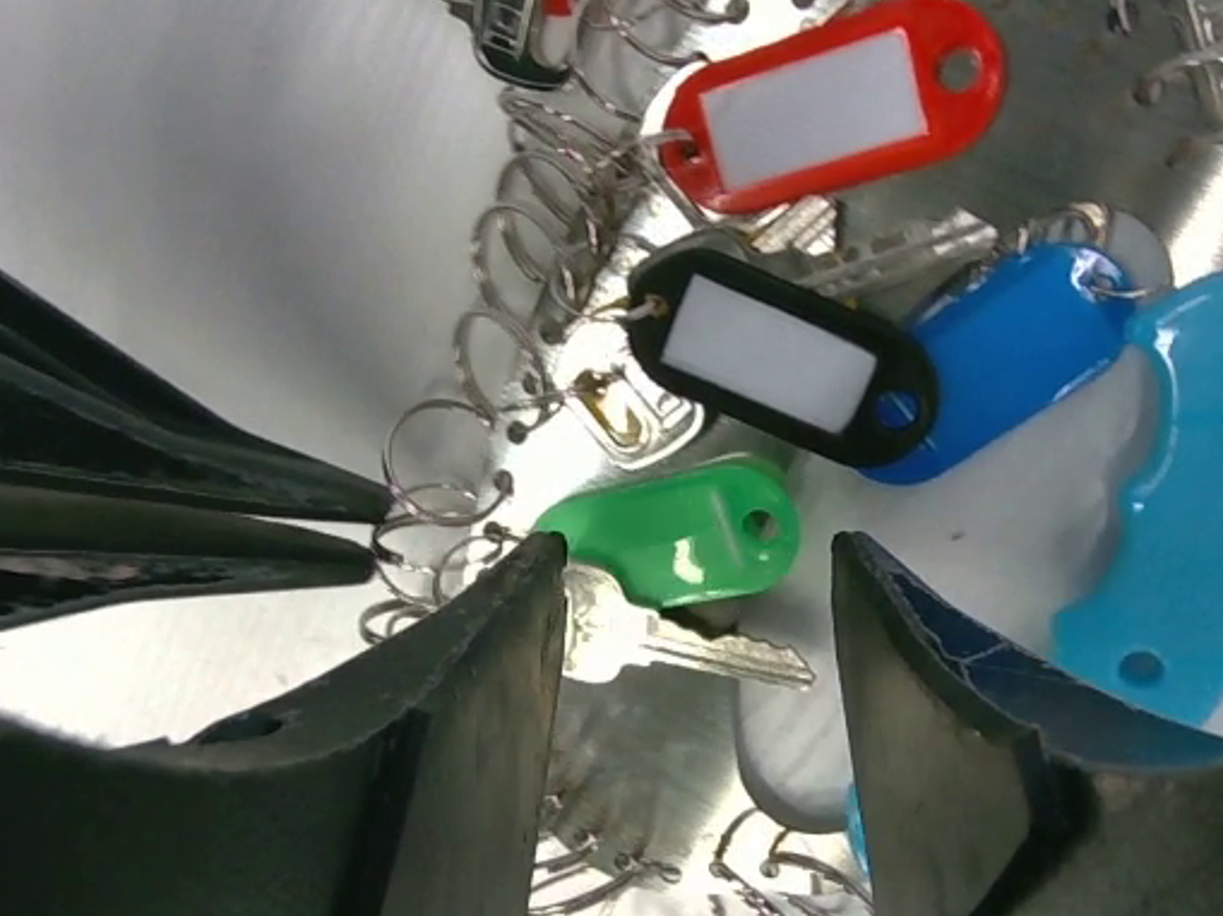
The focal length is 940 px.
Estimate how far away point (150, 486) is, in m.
0.12
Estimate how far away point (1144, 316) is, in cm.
13.2
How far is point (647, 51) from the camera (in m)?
0.14
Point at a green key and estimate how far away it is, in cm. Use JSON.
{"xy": [702, 534], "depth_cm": 15.3}
